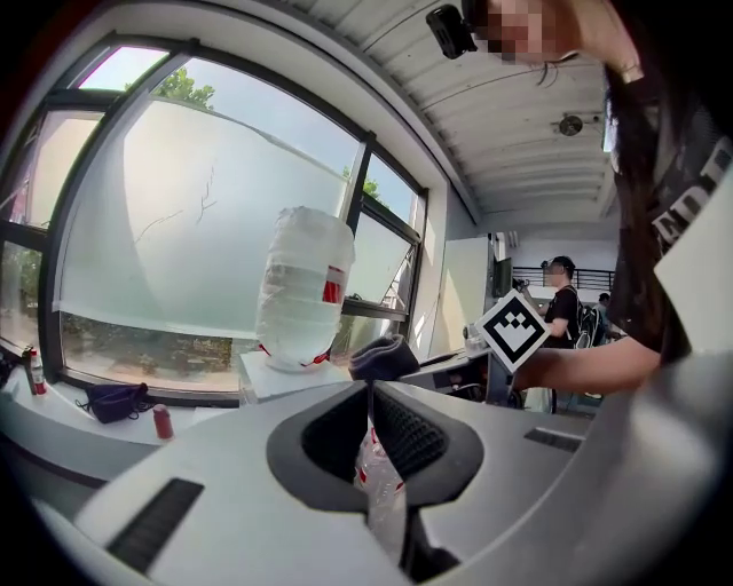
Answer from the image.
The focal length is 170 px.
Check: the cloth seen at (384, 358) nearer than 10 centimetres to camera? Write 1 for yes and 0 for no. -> 0
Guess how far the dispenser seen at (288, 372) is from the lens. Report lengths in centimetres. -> Looks like 44.8 centimetres.
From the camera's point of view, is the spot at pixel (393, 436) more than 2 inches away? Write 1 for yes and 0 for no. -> 1
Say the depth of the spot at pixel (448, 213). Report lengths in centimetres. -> Maybe 164.8 centimetres.
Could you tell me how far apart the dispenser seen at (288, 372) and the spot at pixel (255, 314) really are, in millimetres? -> Estimated: 598 millimetres.
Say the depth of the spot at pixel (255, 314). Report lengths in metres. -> I'd say 0.874 metres.
